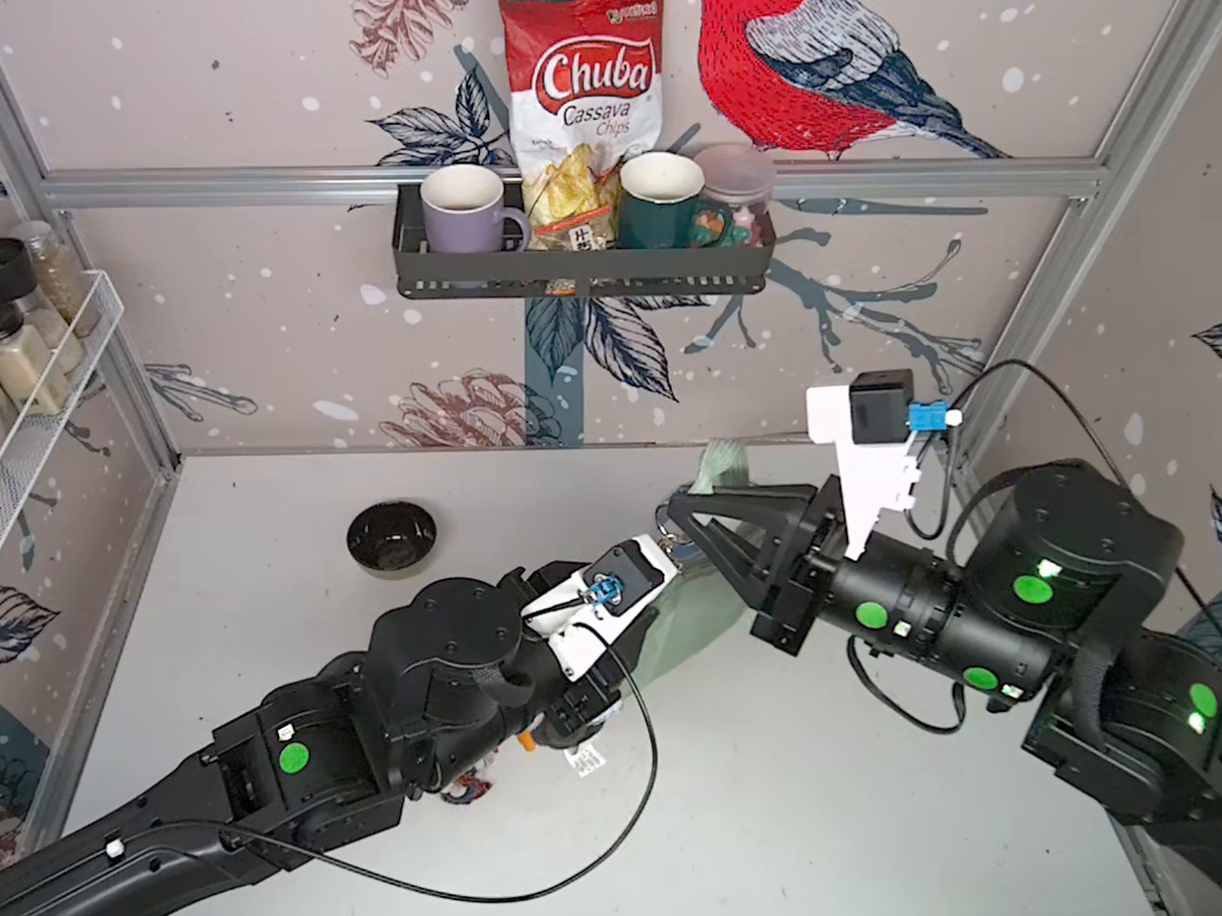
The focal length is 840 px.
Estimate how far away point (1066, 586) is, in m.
0.362
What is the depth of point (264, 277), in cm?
107.5
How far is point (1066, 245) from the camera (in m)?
1.004
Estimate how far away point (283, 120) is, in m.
0.926
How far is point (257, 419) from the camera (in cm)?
123.4
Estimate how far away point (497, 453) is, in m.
1.310
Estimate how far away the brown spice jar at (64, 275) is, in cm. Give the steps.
Edge pixels: (36, 220), (91, 330)
True span ≈ 12.0 cm
Span in the image = √((91 − 36)² + (330 − 220)²) = 123 px
Distance from the camera = focal length × true span ÷ span in the image = 840 × 12.0 ÷ 123 = 82.0 cm
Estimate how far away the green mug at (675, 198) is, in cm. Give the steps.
Edge pixels: (675, 149), (675, 248)
True span ≈ 10.1 cm
Span in the image = 248 − 149 = 99 px
Distance from the camera = focal length × true span ÷ span in the image = 840 × 10.1 ÷ 99 = 85.7 cm
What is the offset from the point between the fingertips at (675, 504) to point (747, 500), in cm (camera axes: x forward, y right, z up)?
-2.8, 3.5, 0.2
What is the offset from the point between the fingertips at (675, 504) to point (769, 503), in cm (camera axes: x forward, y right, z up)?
-3.7, 4.5, 0.0
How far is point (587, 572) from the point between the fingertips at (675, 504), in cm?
8.0
